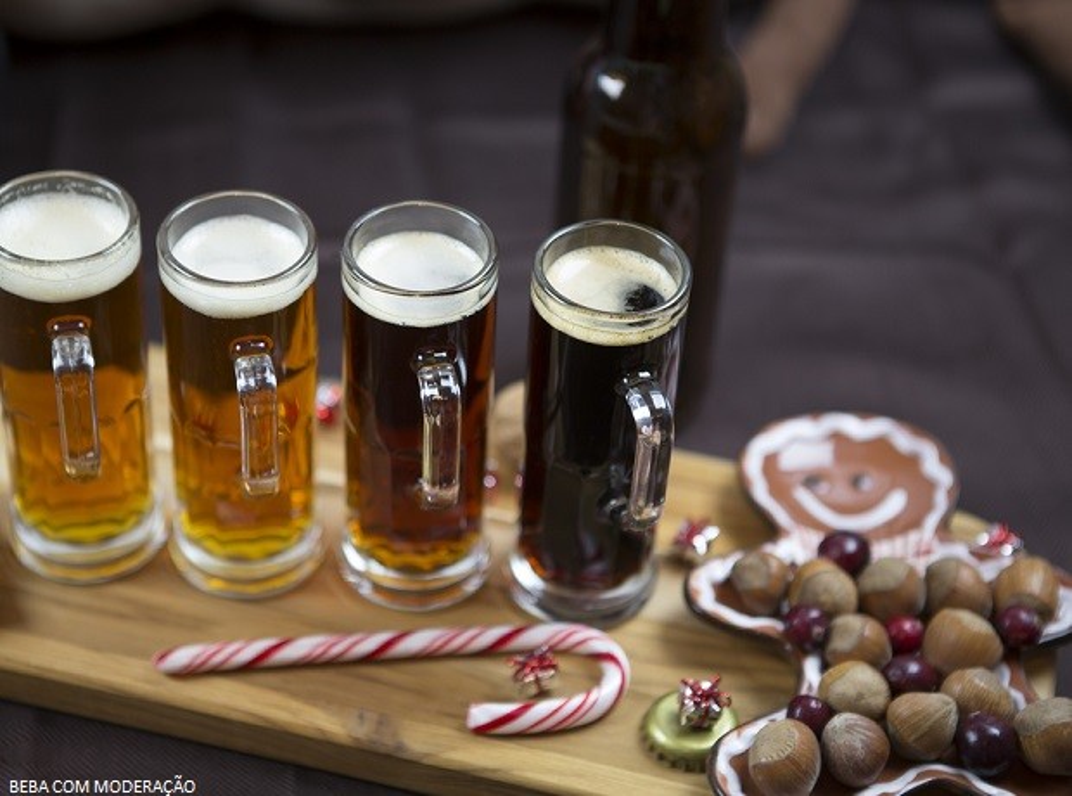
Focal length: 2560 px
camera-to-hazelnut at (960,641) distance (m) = 0.82
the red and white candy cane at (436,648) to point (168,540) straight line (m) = 0.10
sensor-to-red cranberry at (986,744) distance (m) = 0.79
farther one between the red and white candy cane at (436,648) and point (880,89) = point (880,89)
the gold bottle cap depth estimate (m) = 0.81
